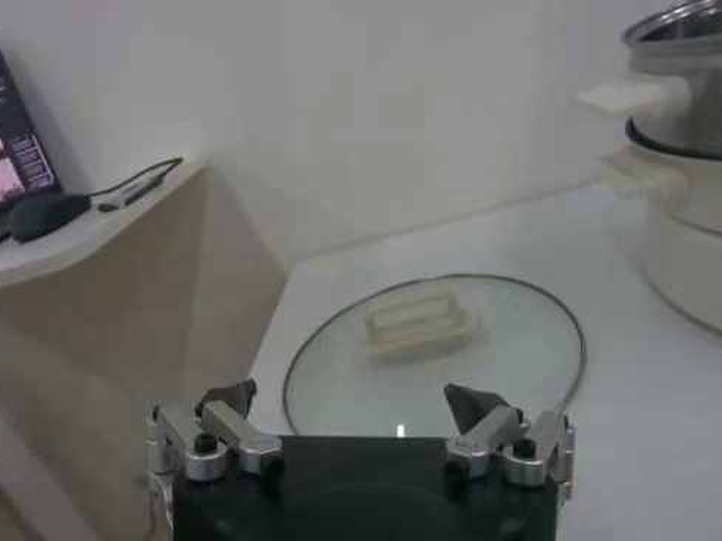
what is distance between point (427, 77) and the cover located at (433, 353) 38.0 centimetres
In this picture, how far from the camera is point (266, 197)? 74.2 centimetres
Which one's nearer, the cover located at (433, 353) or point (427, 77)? The cover located at (433, 353)
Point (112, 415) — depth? 97.5 centimetres
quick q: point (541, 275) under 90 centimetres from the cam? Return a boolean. True
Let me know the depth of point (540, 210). 66.2 centimetres
